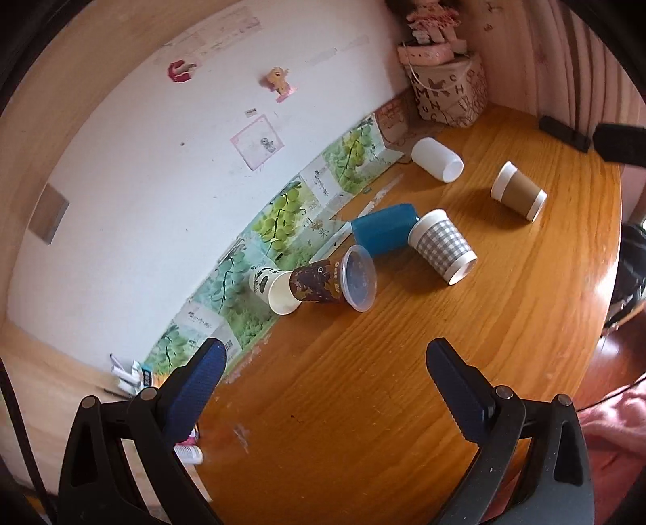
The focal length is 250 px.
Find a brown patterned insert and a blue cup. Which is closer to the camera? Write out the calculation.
Brown patterned insert: pixel (334, 280), depth ~ 31.6 cm
Blue cup: pixel (384, 230), depth ~ 35.4 cm
Depths: 31.6 < 35.4
Closer: brown patterned insert
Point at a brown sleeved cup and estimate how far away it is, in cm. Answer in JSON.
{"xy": [518, 196], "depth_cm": 26.5}
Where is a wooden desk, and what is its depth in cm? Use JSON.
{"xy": [384, 383], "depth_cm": 29.1}
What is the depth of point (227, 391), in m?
0.391
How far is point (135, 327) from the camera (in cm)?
35.6
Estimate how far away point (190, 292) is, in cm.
40.5
